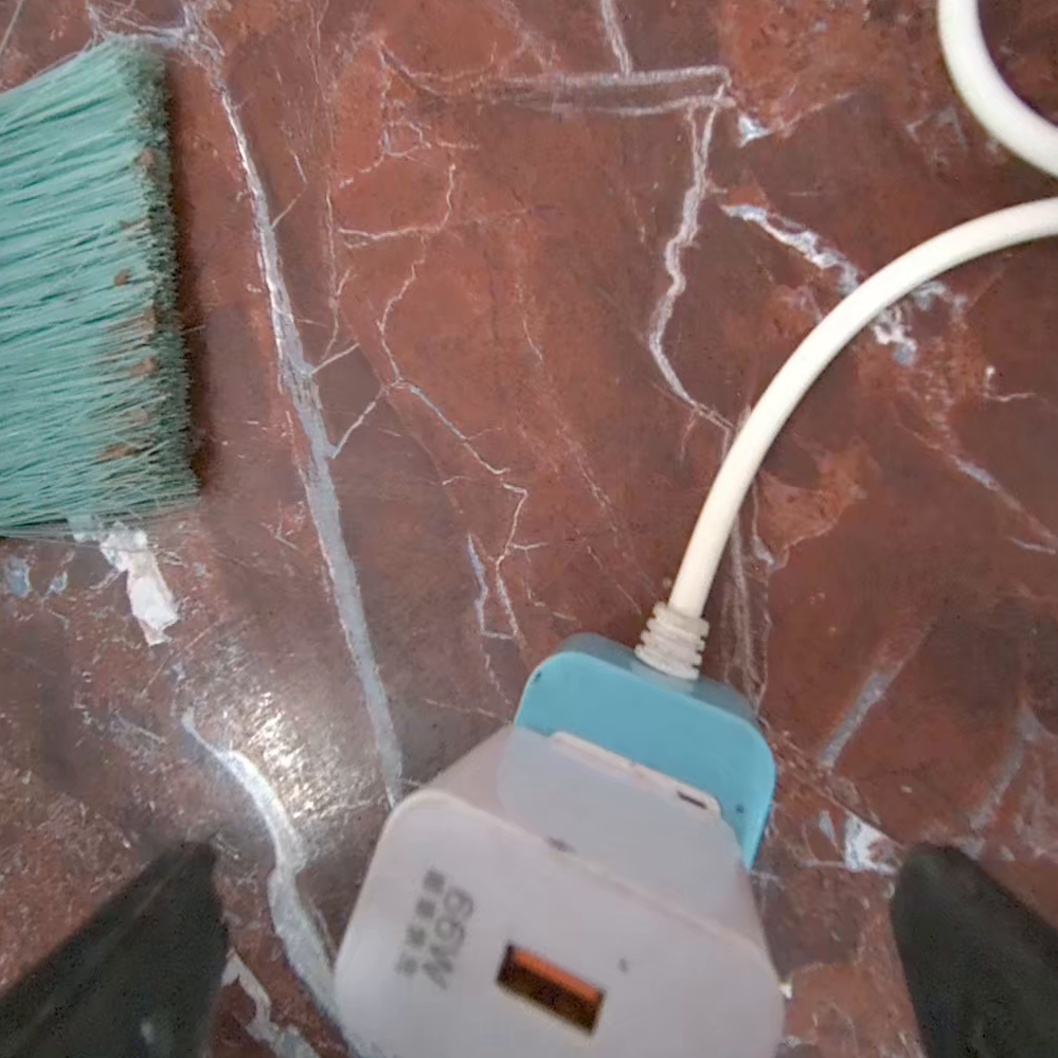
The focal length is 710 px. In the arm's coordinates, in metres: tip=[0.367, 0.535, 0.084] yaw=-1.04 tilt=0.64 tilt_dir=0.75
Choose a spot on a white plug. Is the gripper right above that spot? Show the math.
White plug: at (556, 957)
Where the gripper would land: (562, 874)
Offset right in the picture ≈ 0.001 m
Offset up in the picture ≈ -0.005 m
Picture right, in the arm's axes = (cos(yaw), sin(yaw)) = (cos(-1.04), sin(-1.04)) = (0.506, -0.862)
Picture up, in the arm's axes = (-sin(yaw), cos(yaw)) = (0.862, 0.506)
Move = offset right × picture right + offset up × picture up = 0.001 × (0.506, -0.862) + (-0.005) × (0.862, 0.506) = (-0.004, -0.003) m
New position = tip + move = (0.367, 0.535) + (-0.004, -0.003) = (0.363, 0.532) m
Length of the move = √((-0.004)² + (-0.003)²) = 0.005 m
Lined up (within 0.02 m)? 0.005 < 0.02, so yes
